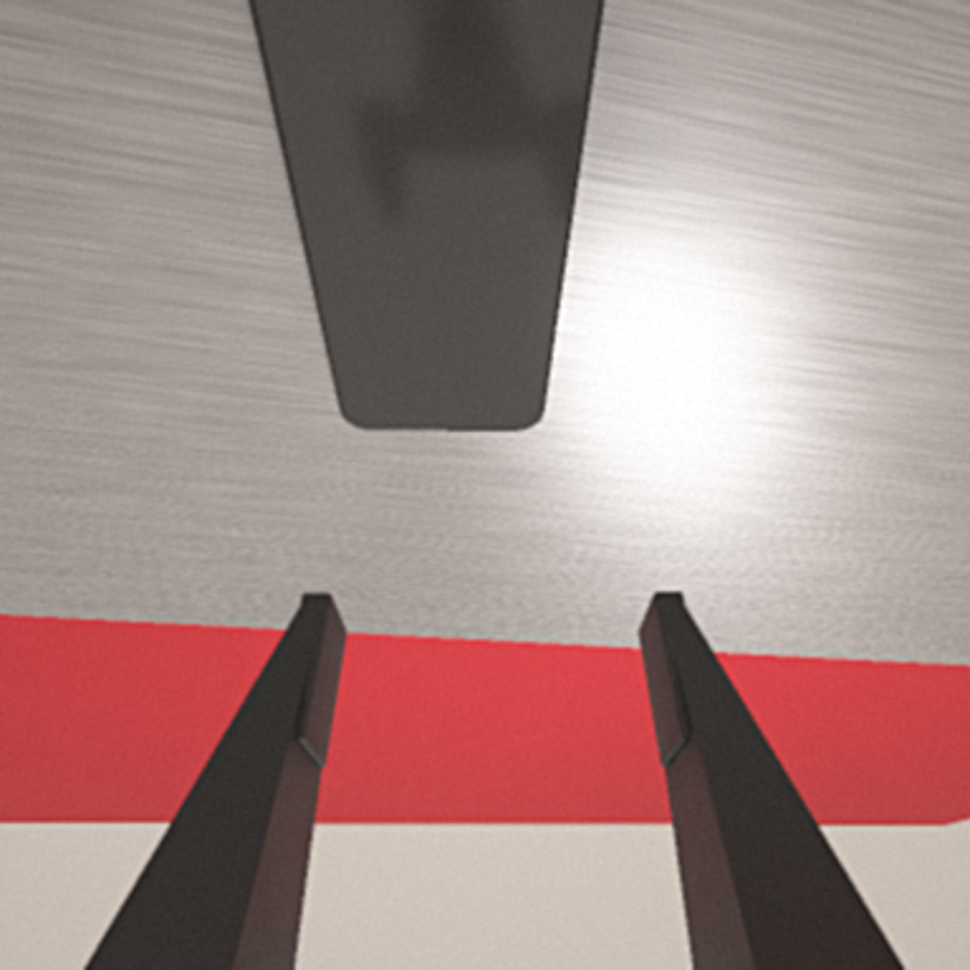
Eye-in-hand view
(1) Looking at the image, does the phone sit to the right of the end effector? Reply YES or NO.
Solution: NO
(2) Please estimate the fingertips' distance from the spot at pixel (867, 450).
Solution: 197 mm
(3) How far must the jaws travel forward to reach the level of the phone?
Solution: 92 mm
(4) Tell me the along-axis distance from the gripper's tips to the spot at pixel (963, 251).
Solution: 104 mm
